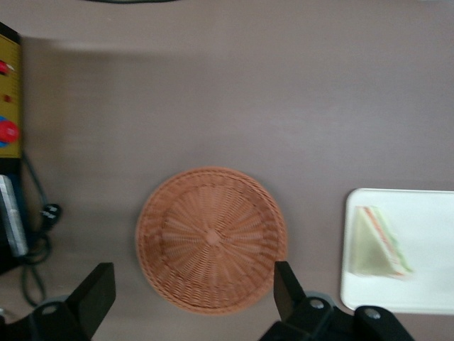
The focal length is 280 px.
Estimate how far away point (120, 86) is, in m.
0.58
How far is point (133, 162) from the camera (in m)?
0.58
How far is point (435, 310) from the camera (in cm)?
59.3
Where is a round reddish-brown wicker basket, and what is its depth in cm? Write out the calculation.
Pixel: (211, 232)
Endpoints: (136, 240), (286, 240)
Apparent size = 286 - 136 = 150 px
Real size ≈ 29.3 cm
Depth = focal length * real size / apparent size = 280 * 29.3 / 150 = 54.7 cm
